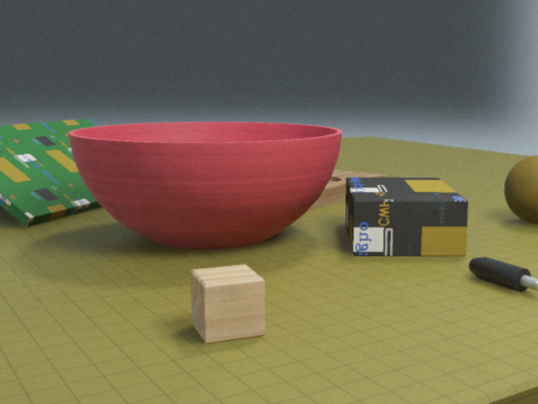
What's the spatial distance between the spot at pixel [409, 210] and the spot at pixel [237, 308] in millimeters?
160
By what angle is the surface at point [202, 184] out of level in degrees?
72
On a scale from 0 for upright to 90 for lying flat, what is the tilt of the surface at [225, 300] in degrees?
0
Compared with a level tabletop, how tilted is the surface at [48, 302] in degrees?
0
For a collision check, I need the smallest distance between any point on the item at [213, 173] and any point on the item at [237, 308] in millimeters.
88
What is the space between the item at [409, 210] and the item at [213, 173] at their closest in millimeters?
14
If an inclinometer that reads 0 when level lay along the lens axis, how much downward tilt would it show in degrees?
10
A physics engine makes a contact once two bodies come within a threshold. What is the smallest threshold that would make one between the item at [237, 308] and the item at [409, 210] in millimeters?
120
